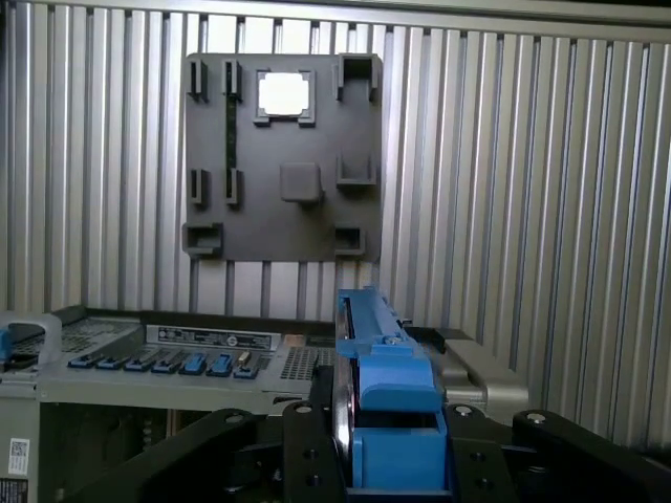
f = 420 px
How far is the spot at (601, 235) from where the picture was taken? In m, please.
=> About 0.454 meters.
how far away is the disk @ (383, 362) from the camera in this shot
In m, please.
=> The disk @ (383, 362) sits about 0.115 meters away.
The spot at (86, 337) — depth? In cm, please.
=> Roughly 37.2 centimeters.
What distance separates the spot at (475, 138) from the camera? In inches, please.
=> I'd say 17.7 inches.
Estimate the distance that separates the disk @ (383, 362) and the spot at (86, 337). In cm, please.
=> Roughly 35.2 centimeters.
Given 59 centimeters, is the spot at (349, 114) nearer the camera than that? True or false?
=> True
